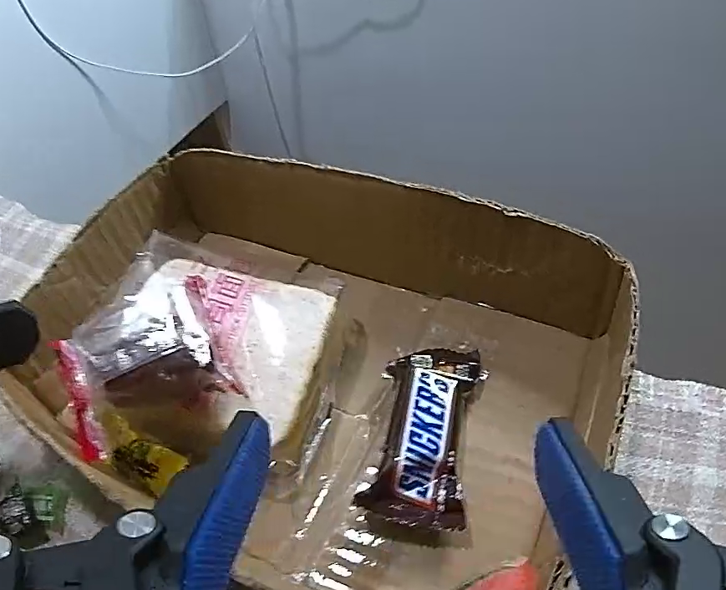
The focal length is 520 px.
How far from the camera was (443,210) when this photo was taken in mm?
231

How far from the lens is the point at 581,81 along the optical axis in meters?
0.502

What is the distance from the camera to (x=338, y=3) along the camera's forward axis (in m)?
0.558

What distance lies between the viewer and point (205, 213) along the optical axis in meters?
0.307

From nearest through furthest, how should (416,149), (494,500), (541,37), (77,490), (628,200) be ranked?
(494,500)
(77,490)
(541,37)
(628,200)
(416,149)

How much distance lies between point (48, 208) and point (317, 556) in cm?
51.3

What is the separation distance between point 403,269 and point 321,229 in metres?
0.049

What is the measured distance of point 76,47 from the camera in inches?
18.52

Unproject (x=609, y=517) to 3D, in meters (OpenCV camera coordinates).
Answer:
(0.042, 0.039, 0.076)

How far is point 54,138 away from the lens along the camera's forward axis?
0.487 m

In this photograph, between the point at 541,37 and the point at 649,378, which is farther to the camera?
the point at 541,37

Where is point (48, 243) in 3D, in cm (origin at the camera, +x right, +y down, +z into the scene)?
(-24.7, -4.0, 34.9)

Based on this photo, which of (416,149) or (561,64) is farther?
(416,149)

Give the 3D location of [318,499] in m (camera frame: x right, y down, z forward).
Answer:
(-0.019, 0.085, 0.203)

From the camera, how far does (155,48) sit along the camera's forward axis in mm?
582

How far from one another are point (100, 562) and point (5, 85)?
53.5 cm

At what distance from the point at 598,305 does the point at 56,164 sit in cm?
56.1

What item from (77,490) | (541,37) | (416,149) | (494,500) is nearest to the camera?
(494,500)

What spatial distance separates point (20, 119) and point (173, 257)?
0.378 m

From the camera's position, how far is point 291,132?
74.5 centimetres

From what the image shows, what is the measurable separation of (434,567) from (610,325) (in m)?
0.130

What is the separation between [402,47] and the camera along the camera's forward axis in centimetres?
57.0

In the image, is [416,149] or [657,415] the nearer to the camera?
[657,415]
